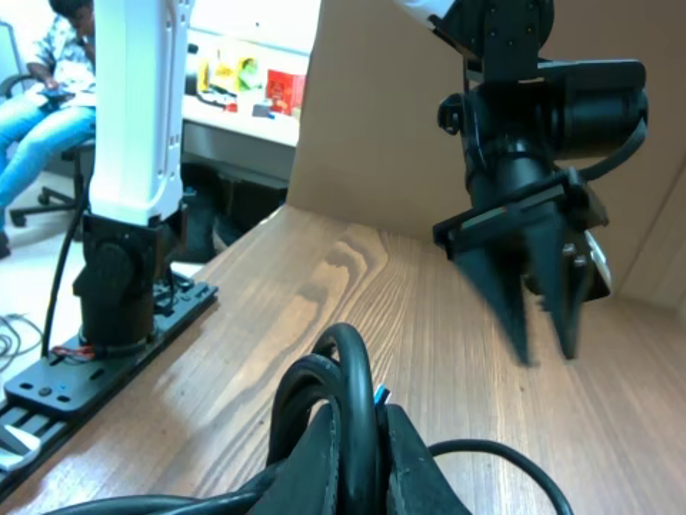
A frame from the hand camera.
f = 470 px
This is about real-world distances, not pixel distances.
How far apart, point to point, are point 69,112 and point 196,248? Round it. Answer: Approximately 32 inches.
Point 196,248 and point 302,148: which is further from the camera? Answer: Point 196,248.
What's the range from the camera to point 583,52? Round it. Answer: Approximately 29 inches.
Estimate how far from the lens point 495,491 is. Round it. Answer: Approximately 16 inches.
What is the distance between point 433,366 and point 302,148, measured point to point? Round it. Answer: Approximately 21 inches.
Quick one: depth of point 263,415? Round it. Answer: Approximately 17 inches.
